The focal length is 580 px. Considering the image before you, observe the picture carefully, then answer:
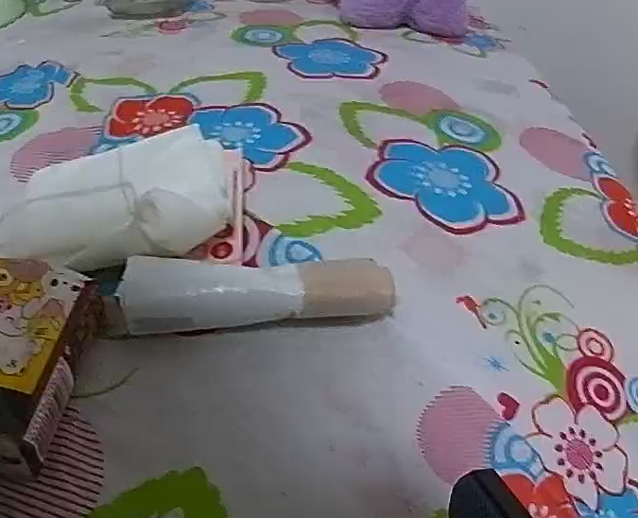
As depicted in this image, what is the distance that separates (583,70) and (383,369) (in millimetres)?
626

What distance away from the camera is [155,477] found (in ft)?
0.502

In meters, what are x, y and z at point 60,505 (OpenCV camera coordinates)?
(-0.071, 0.069, 0.141)

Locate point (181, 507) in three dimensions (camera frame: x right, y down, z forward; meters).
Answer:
(-0.036, 0.068, 0.147)

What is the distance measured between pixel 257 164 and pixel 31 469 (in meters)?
0.186

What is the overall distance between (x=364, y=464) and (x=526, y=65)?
40.2 centimetres

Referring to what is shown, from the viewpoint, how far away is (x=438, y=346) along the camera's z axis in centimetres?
20.3

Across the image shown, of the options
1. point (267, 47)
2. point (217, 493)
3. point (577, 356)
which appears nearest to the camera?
point (217, 493)

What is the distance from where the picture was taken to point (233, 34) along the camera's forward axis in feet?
1.450

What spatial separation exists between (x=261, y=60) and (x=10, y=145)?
0.186 metres

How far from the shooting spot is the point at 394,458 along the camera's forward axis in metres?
0.167

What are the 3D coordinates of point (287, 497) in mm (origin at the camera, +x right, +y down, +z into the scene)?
(-7, 66, 153)

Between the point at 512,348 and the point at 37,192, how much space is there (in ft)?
0.650

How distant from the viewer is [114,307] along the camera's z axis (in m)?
0.202

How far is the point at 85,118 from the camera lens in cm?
31.7

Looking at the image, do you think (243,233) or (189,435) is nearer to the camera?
(189,435)

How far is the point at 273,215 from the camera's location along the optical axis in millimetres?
254

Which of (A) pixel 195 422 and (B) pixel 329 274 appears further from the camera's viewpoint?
(B) pixel 329 274

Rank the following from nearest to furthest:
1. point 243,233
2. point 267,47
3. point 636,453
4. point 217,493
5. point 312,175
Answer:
point 217,493
point 636,453
point 243,233
point 312,175
point 267,47

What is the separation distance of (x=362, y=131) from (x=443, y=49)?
7.38 inches

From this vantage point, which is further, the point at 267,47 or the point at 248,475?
the point at 267,47

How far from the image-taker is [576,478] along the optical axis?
0.165 m

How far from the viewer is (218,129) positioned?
313 millimetres
